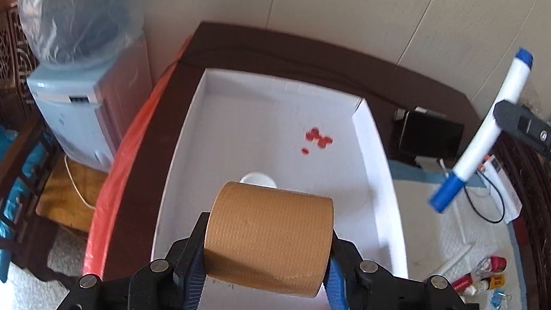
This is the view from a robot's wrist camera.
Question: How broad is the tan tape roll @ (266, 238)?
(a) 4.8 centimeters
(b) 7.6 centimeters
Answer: a

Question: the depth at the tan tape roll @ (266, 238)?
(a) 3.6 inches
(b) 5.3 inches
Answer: a

